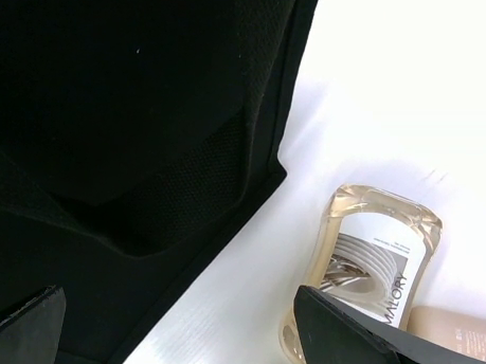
- left or right to line up w/ the beige pack @ (470, 339)? Reply in plain English.
- The beige pack @ (470, 339)? right.
- How far in front of the tool tip does the pale cream bottle @ (369, 265) sit along the gripper's pointing direction, ignoring sideways offset, in metres? No need to be exact. Reply in plain English.
- Still 0.11 m.
- left shift needed to align gripper with the pale cream bottle @ (369, 265)?
- no
- How far should the end effector advance along its axis to be level with the beige pack @ (470, 339), in metres? No need to be exact. Reply in plain English.
- Approximately 0.05 m.
